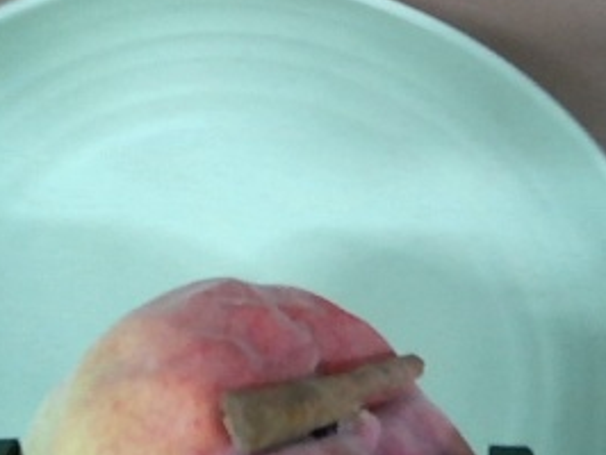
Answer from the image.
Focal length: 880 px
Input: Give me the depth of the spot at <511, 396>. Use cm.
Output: Roughly 23.0 cm
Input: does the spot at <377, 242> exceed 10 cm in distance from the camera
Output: Yep
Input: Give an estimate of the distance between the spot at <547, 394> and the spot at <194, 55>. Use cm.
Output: Roughly 12.2 cm
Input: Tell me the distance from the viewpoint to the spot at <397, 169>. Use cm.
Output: Roughly 21.5 cm
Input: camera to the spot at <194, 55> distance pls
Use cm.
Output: Roughly 20.6 cm
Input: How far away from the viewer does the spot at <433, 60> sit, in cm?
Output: Roughly 19.2 cm
